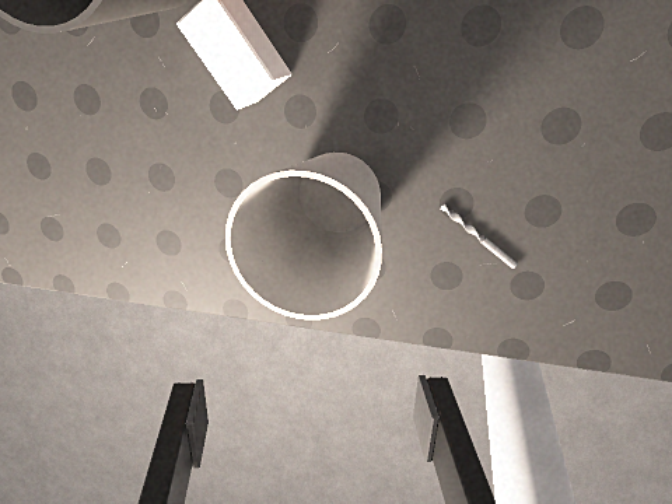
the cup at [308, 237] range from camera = 337 millimeters
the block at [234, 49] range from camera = 282 millimeters
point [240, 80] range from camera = 288 millimeters
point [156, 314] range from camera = 1354 millimeters
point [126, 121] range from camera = 354 millimeters
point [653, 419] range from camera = 1180 millimeters
